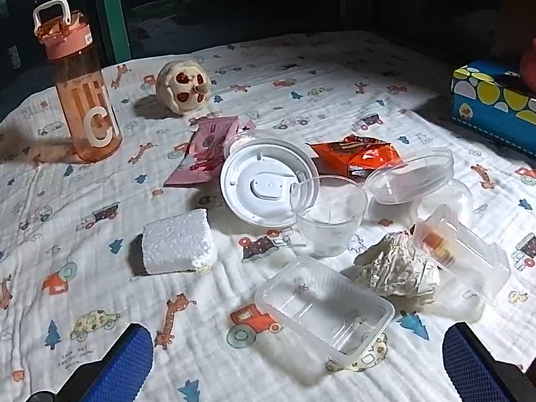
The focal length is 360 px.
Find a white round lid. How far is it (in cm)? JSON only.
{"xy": [261, 170], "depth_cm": 36.3}
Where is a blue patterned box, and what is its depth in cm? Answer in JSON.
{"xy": [490, 99], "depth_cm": 41.2}
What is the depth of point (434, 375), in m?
0.22
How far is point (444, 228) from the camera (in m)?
0.29
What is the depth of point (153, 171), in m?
0.42
